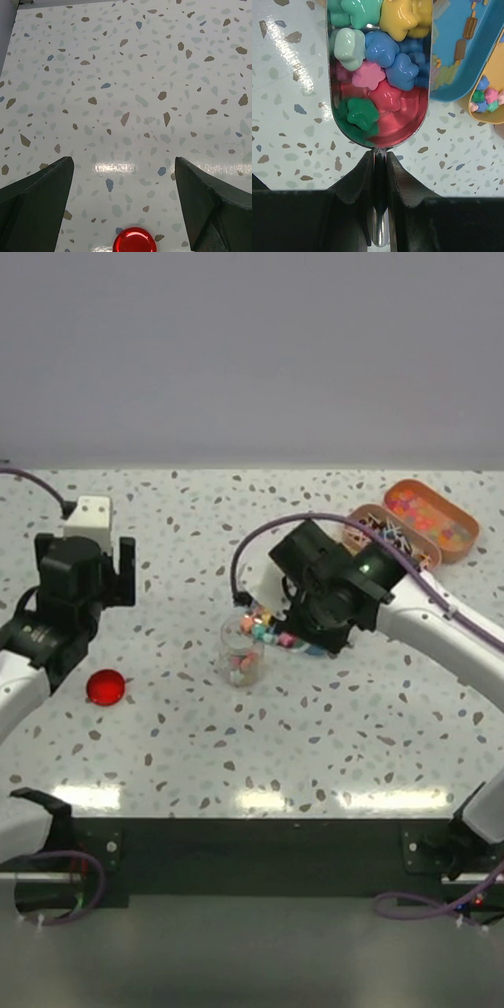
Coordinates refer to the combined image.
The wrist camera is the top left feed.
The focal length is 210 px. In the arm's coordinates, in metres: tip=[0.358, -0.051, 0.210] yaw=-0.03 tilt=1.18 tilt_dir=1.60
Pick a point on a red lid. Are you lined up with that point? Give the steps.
Red lid: at (134, 240)
Going straight down, the gripper lands at: (145, 182)
Error right in the picture ≈ -0.017 m
Error up in the picture ≈ -0.084 m
Picture right, in the arm's axes = (cos(yaw), sin(yaw)) = (cos(-0.03), sin(-0.03)) = (1.000, -0.030)
Picture up, in the arm's axes = (-sin(yaw), cos(yaw)) = (0.030, 1.000)
Move = error right × picture right + error up × picture up = -0.017 × (1.000, -0.030) + (-0.084) × (0.030, 1.000) = (-0.020, -0.083) m
Goal = tip + move = (0.358, -0.051) + (-0.020, -0.083) = (0.338, -0.134) m
Distance to move = √((-0.020)² + (-0.083)²) = 0.085 m
Lined up (within 0.02 m)? 0.085 ≥ 0.02, so no
